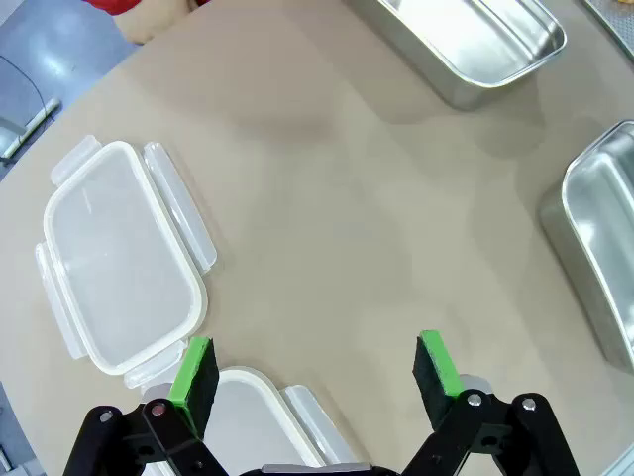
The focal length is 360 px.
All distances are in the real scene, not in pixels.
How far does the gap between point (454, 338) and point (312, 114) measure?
0.20 meters

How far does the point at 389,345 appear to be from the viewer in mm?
242

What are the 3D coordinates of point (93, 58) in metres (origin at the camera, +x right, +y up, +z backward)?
(-1.090, 0.904, -1.348)

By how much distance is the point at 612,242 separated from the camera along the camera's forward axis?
0.23 m

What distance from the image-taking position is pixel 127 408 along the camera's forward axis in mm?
258

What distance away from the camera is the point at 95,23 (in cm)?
138.6

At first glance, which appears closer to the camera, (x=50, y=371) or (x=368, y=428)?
(x=368, y=428)

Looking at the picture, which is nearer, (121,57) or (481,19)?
(481,19)

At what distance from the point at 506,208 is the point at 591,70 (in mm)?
191

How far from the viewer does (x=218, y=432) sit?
0.25 meters

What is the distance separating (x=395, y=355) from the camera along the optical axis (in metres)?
0.24

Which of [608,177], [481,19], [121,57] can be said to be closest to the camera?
[608,177]

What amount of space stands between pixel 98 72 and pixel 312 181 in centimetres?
165.7

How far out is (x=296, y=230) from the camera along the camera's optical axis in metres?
0.26

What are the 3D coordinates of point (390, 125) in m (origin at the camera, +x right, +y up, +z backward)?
(0.056, 0.090, -0.260)

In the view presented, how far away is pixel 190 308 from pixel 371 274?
135 millimetres

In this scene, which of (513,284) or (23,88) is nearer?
(513,284)

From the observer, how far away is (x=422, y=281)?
0.24 m

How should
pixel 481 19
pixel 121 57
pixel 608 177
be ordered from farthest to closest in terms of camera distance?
1. pixel 121 57
2. pixel 481 19
3. pixel 608 177

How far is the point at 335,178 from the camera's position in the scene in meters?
0.26

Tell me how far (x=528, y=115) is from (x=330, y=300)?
8.72 inches

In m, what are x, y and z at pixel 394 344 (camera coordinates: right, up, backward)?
(0.055, -0.071, -0.241)

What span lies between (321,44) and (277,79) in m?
0.05
